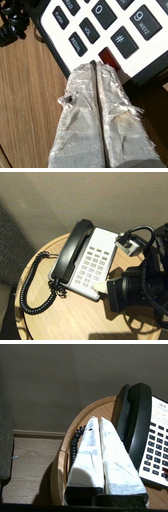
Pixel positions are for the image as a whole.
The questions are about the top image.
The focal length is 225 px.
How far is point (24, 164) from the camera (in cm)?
24.2
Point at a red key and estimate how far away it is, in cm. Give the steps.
Location: (109, 57)
Endpoints: (102, 50), (117, 71)
Size in the image = √((117 − 102)² + (71 − 50)²) = 26 px
Physical size ≈ 1.5 cm
Depth = focal length × physical size ÷ size in the image = 225 × 1.5 ÷ 26 = 13.0 cm
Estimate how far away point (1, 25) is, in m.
0.242
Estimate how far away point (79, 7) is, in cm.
13.7
